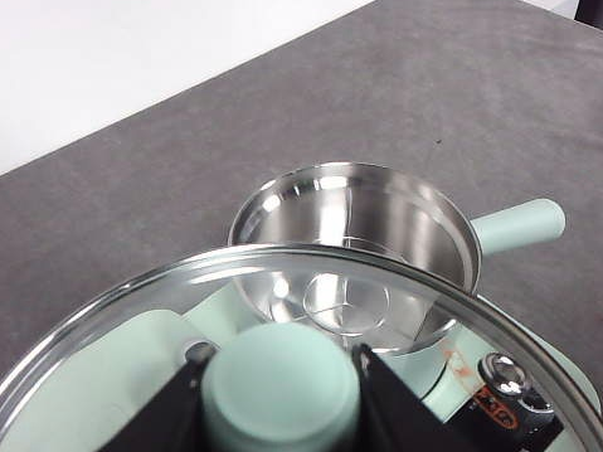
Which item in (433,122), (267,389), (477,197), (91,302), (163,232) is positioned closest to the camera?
(267,389)

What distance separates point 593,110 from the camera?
2.280 feet

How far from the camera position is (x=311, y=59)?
0.773 meters

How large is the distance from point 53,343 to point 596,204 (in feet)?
1.851

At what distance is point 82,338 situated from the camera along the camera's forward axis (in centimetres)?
16.0

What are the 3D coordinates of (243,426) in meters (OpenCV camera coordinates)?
(-0.010, 0.034, 0.097)

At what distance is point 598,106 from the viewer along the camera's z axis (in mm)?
701

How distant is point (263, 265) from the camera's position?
0.588ft

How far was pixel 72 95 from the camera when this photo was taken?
24.36 inches

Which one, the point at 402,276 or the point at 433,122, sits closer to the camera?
the point at 402,276

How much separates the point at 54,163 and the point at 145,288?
1.695 ft

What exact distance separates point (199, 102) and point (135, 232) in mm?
222

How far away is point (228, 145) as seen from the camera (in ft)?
2.123

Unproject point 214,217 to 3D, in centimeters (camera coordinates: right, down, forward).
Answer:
(-8.7, -0.9, 56.9)

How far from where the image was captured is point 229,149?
642 millimetres

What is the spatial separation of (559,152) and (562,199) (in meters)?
0.075

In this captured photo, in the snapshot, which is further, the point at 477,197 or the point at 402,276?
the point at 477,197
